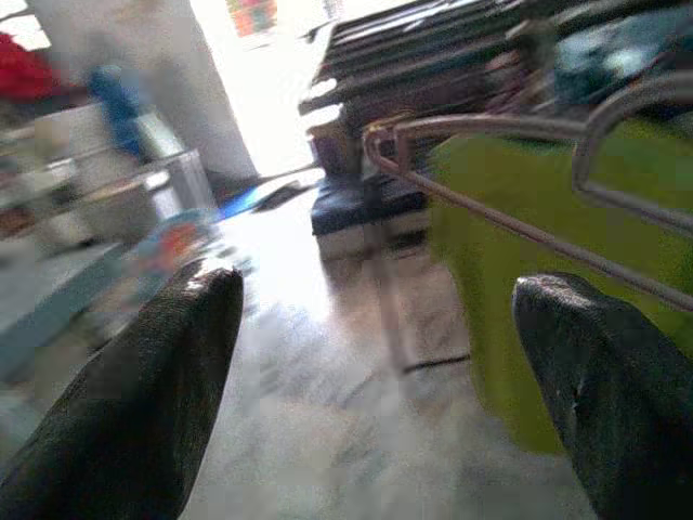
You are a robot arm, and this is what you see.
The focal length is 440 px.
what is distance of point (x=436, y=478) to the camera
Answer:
approximately 0.927 metres
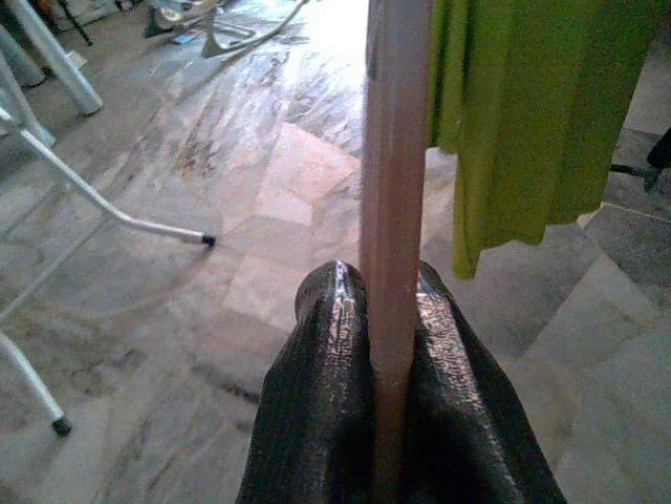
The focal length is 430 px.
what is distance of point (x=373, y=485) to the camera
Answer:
approximately 0.063 metres
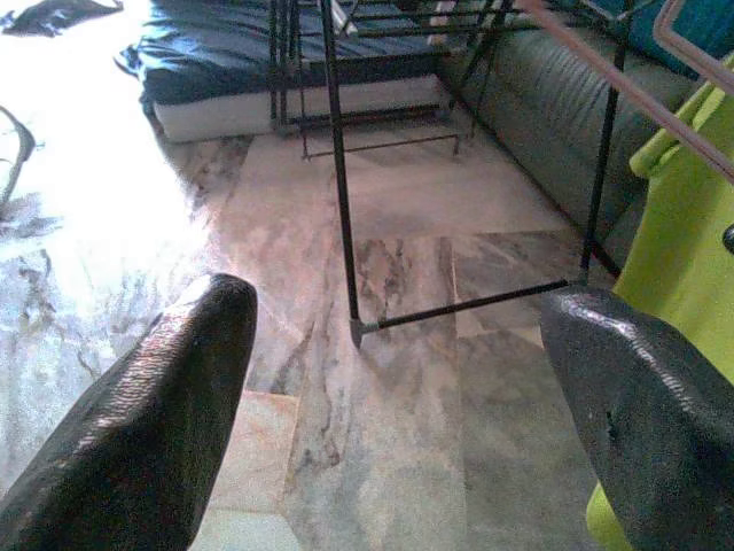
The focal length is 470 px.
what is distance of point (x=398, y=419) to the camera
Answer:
approximately 0.845 metres
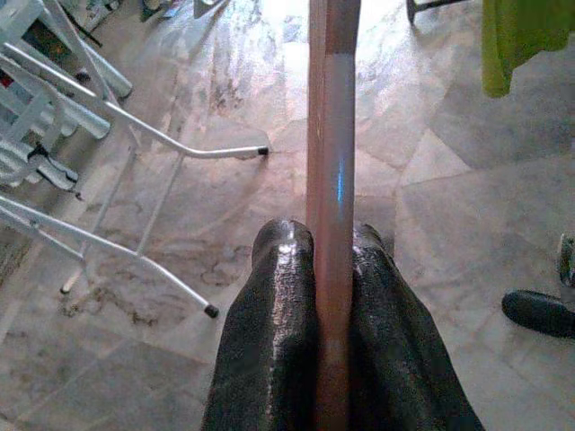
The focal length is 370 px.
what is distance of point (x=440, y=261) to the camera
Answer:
approximately 0.775 metres
